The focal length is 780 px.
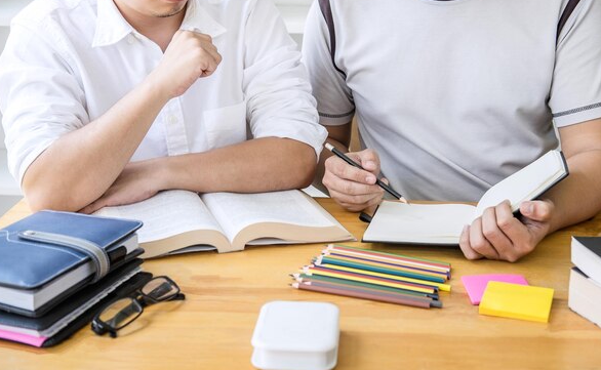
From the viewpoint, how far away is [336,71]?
182 cm

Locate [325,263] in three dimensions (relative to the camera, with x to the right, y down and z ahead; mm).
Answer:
(38, 118, 1174)

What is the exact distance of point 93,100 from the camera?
1.57m

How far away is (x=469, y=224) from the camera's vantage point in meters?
1.27

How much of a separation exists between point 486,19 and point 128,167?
82 centimetres

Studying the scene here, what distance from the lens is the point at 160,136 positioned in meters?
1.64

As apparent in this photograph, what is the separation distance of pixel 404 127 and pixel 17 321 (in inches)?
40.8

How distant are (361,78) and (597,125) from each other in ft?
1.70

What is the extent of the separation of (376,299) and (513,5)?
872mm

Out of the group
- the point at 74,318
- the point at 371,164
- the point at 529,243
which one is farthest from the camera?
the point at 371,164

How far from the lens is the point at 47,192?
138 cm

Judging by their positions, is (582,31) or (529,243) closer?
(529,243)

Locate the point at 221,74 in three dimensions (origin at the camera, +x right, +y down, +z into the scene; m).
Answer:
(-0.17, -0.23, 1.66)

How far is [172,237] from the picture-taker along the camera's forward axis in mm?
1215

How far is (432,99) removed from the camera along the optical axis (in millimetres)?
1727

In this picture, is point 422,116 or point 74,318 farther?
point 422,116

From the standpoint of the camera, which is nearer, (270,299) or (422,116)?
(270,299)

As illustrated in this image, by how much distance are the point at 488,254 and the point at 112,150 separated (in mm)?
676

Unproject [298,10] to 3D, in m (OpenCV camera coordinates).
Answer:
(-0.01, -0.58, 2.62)

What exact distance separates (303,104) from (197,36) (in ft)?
0.89

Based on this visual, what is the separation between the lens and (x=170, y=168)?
4.72 feet

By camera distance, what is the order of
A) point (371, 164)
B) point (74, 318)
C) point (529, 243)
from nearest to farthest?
point (74, 318)
point (529, 243)
point (371, 164)

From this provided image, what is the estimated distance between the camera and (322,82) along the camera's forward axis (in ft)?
6.02
